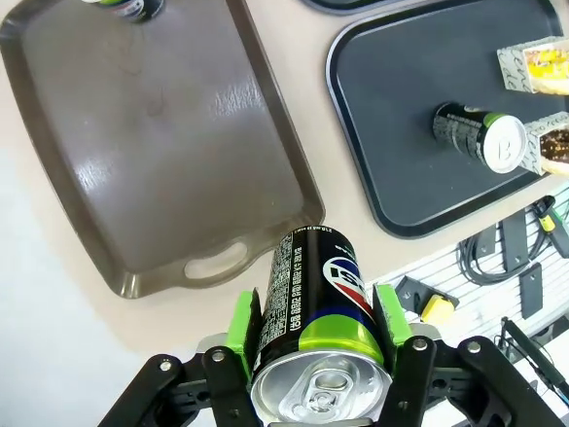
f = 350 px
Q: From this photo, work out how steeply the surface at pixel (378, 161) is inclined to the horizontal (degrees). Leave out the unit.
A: 0
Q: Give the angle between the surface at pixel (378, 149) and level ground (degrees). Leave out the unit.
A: 1
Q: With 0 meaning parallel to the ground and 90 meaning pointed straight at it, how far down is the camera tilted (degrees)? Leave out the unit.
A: 67
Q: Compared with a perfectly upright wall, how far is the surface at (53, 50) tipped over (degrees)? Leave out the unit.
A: 90
